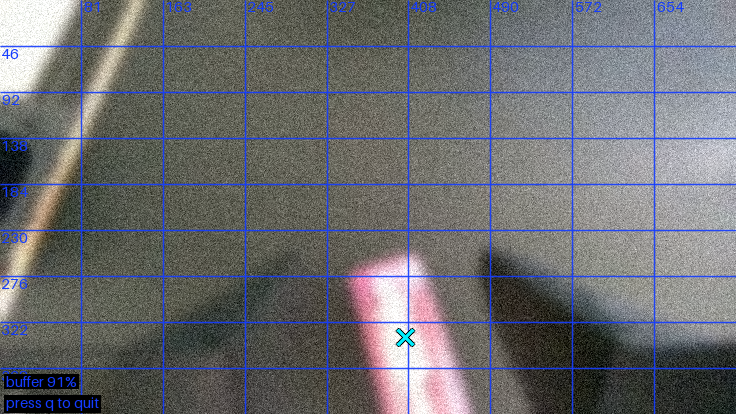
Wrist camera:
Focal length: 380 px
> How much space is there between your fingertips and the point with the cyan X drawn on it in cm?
2.0
